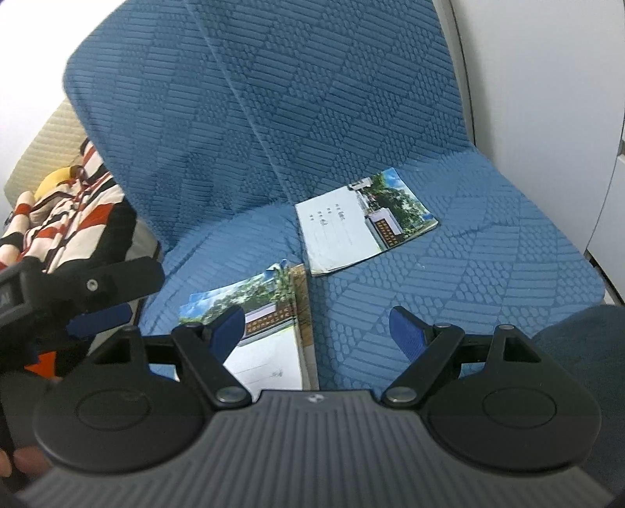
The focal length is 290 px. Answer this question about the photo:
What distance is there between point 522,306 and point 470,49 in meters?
0.441

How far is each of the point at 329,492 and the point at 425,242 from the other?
36.5 cm

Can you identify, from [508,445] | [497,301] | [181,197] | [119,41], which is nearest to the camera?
[508,445]

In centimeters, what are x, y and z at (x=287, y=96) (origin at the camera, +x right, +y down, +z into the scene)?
(-4.7, -22.2, 38.8)

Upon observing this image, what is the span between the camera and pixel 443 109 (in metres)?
0.403

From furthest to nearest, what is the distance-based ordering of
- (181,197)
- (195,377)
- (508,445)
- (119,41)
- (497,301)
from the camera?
(181,197) > (119,41) > (497,301) > (195,377) > (508,445)

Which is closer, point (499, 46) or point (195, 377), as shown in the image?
point (195, 377)

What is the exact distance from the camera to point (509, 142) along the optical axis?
0.430 metres

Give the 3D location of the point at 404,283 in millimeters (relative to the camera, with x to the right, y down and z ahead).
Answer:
(103, 42, 341)

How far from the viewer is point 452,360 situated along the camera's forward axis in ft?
0.241

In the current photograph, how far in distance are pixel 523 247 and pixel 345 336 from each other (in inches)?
9.60

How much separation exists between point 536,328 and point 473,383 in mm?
258

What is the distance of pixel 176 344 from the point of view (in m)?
0.077

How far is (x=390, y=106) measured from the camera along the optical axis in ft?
1.331

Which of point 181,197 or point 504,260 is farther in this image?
point 181,197

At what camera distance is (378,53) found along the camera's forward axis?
1.153ft

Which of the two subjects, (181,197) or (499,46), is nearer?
(499,46)

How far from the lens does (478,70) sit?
0.401m

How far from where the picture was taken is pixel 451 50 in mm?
410

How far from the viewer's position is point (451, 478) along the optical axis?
0.034 meters

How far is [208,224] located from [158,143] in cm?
20.4

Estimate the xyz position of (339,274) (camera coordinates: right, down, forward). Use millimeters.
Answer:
(27, 36, 392)

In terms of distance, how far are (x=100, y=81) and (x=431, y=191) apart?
2.062 ft
